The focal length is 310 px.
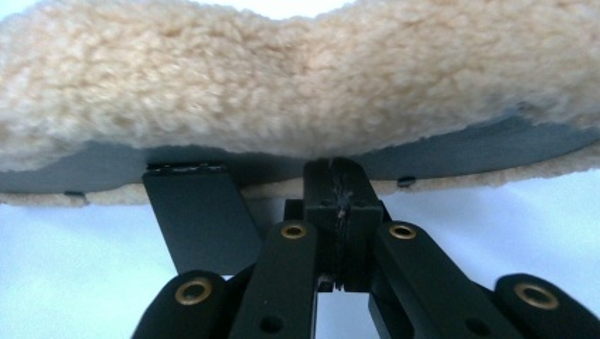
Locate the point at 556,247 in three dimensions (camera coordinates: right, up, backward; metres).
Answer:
(0.126, -0.039, -0.150)

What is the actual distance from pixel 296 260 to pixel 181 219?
7.6cm

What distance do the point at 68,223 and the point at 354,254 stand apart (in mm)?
178

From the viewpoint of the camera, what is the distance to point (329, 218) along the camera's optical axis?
7.8 cm

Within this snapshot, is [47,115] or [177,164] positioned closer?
[47,115]

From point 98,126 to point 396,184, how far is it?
5.47 inches

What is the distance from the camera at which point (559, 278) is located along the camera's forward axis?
14.4 centimetres

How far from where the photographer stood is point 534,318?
0.051 m

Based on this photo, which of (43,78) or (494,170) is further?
(494,170)

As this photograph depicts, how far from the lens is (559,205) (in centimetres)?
15.9

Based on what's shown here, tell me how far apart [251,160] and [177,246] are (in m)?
0.050

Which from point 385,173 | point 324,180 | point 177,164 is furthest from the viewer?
point 385,173

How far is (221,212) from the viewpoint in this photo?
12.1 centimetres

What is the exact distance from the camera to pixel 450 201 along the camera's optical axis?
0.165 metres

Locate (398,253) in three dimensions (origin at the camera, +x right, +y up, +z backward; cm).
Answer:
(2.1, -1.8, -6.5)

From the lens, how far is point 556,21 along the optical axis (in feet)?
0.223

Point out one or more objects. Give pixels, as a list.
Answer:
- fleece (283, 85)

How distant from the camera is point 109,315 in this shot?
153 mm
